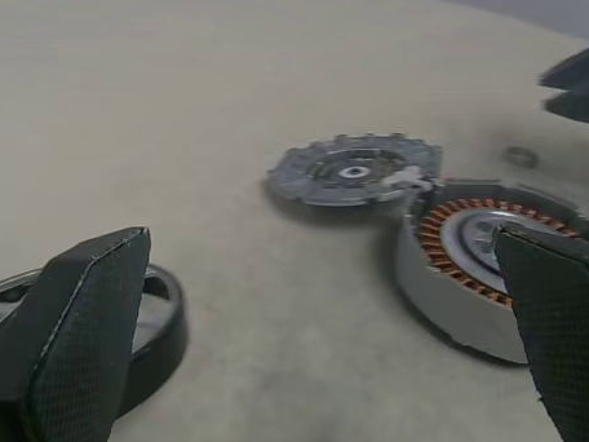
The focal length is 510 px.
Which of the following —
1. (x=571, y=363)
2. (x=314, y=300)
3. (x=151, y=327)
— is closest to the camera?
(x=571, y=363)

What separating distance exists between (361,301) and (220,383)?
0.065 meters

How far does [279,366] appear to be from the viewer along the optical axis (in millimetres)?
172

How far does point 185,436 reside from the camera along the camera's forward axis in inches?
5.83

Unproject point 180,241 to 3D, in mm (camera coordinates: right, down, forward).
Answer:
(-50, 9, 220)

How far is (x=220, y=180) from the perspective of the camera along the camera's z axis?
0.260 m

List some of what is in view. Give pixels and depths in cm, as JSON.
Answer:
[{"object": "housing", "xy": [485, 275], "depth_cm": 18.3}, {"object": "lid", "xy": [354, 167], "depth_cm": 25.1}]

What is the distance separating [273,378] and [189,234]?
0.082 meters

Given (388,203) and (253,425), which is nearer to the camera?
(253,425)

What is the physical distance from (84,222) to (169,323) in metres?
0.099

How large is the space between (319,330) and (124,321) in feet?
0.364

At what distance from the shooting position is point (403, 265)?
0.205 metres

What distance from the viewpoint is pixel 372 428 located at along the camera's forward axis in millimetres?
156

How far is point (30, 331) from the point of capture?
62mm

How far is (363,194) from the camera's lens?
225mm

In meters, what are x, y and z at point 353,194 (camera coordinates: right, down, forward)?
(0.026, -0.012, 0.226)

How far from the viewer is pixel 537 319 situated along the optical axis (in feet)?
0.293

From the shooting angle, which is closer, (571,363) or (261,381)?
(571,363)
